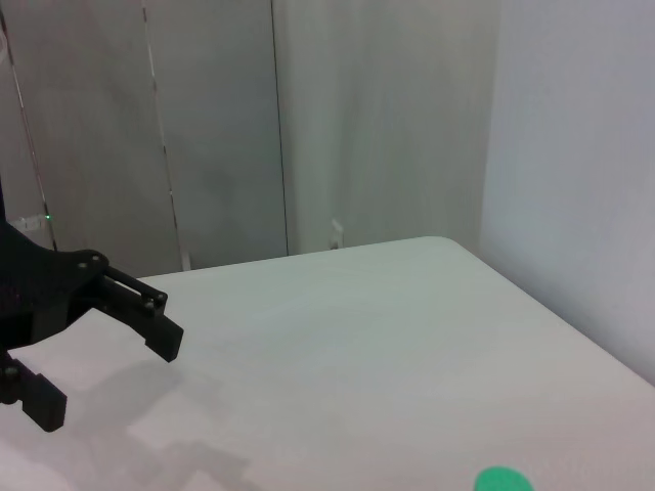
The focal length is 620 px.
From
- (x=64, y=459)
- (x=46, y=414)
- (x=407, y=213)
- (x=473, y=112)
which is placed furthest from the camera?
(x=407, y=213)

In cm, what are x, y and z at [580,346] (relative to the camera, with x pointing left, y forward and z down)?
(-22.4, 56.8, 9.0)

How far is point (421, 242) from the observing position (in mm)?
795

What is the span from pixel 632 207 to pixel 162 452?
0.424 metres

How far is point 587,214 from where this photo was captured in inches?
22.94

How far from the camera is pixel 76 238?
6.182ft

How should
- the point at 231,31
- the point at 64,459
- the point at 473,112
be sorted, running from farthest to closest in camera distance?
the point at 231,31 → the point at 473,112 → the point at 64,459

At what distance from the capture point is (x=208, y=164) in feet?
6.139

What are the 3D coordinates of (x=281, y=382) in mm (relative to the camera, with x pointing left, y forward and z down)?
(44, 519, 113)

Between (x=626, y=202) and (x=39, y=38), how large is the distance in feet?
5.311

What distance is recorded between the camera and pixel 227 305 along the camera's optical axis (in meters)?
0.641

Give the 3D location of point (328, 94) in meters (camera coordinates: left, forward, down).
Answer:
(0.014, 1.335, -0.328)

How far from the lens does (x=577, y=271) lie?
61.0cm

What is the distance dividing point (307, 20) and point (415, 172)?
621mm

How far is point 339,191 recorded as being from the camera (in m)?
1.356

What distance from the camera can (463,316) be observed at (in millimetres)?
622

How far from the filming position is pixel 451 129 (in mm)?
817

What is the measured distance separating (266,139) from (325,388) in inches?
56.20

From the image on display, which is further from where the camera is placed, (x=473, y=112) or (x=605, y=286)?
(x=473, y=112)

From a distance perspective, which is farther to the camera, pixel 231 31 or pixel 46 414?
pixel 231 31

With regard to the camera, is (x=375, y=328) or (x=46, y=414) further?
(x=375, y=328)

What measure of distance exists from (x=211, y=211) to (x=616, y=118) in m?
1.537

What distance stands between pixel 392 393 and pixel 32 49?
5.203 ft
